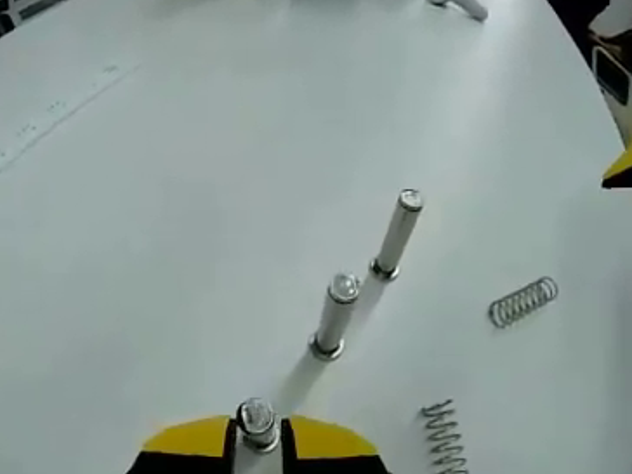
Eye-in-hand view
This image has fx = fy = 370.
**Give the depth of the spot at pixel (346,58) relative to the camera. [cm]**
37.3 cm

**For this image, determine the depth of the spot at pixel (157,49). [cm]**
38.2 cm

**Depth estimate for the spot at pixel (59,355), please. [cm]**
15.6 cm

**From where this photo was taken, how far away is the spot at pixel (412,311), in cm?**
19.1 cm

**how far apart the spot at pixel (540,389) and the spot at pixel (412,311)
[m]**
0.091 m

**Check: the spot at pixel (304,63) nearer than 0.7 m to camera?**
yes

